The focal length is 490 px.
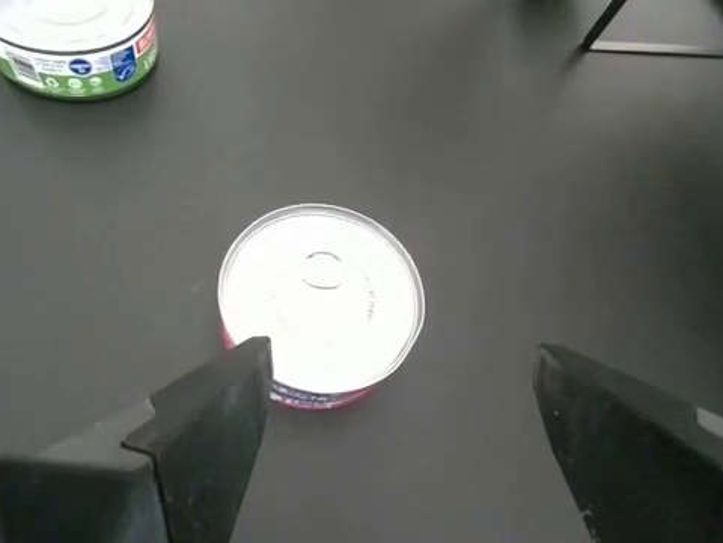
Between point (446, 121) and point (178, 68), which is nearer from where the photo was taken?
point (178, 68)

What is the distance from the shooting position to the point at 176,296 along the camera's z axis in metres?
0.221

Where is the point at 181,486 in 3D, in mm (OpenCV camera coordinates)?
(-24, 28, 64)

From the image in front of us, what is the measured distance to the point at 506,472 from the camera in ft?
0.712

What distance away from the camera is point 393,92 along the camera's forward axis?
0.320 meters

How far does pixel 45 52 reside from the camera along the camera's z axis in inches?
9.07

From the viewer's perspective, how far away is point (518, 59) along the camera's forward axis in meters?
0.370

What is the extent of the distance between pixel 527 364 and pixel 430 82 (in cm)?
19.9

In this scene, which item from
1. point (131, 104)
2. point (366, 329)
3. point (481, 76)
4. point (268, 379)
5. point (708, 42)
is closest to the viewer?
point (268, 379)

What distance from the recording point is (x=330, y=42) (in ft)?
1.075

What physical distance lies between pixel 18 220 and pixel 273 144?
0.422 feet

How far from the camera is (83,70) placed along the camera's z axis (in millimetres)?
243

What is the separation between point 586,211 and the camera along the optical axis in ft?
1.013

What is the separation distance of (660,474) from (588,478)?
0.062ft

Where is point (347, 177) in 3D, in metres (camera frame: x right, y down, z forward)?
(-0.008, -0.053, 0.277)

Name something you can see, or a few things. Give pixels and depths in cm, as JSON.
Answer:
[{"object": "red tin", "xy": [320, 308], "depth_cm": 19.9}]

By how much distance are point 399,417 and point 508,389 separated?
0.058 metres

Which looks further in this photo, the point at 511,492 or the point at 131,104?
the point at 131,104
